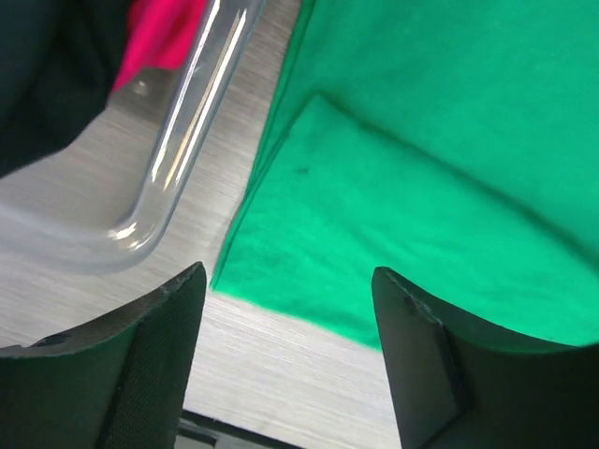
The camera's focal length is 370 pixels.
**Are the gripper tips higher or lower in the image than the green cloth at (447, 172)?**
lower

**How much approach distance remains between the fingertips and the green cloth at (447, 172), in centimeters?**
7.5

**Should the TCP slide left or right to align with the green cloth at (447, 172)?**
right

